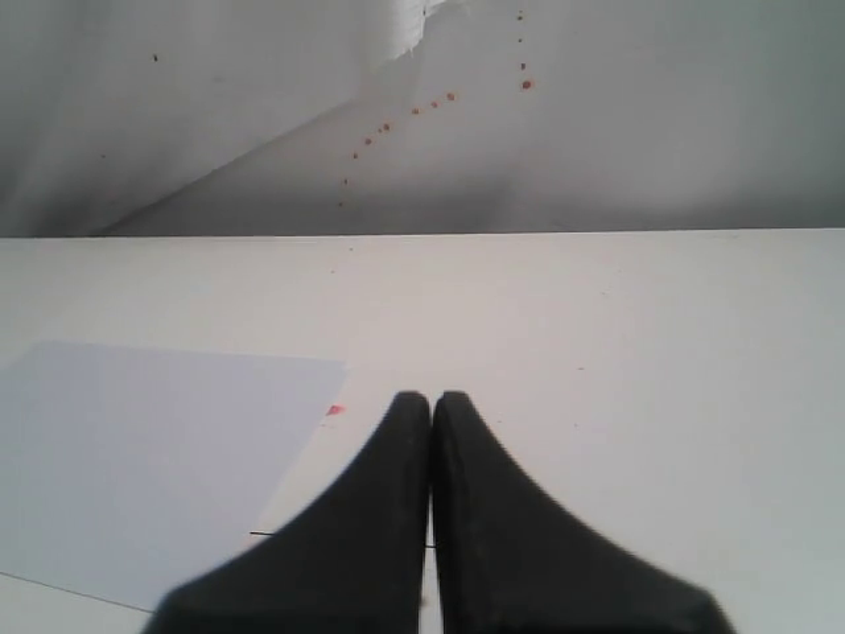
What's the distance to the paper seen at x=145, y=458 from the camera position? Tell me briefly.

Approximately 43.8 centimeters.

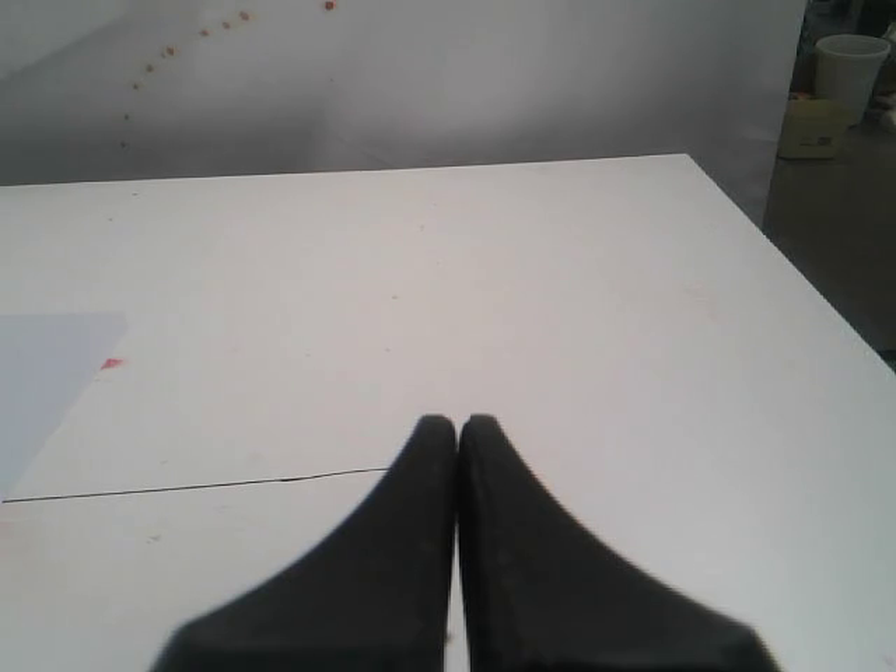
What's the distance to the paper seen at x=51, y=353 from the camera position? Tell me briefly.

Approximately 43.6 centimeters.

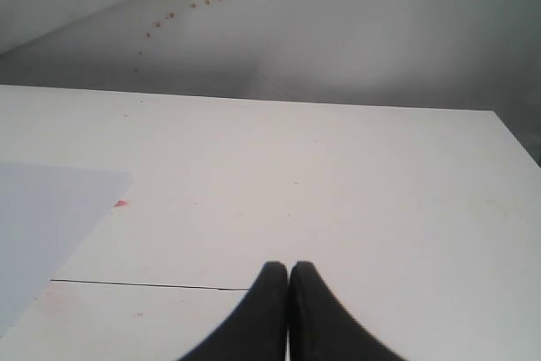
What's the distance to the paper seen at x=49, y=206 from the camera position? Tell me briefly.

Approximately 43.2 centimeters.

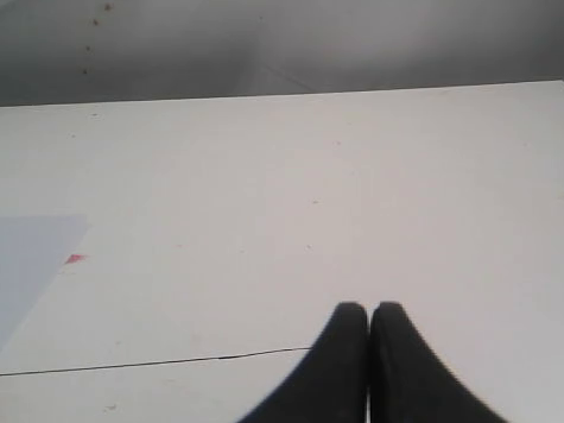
What's the distance to the paper seen at x=24, y=250 from the camera position? Tell me briefly.

Approximately 43.5 centimeters.

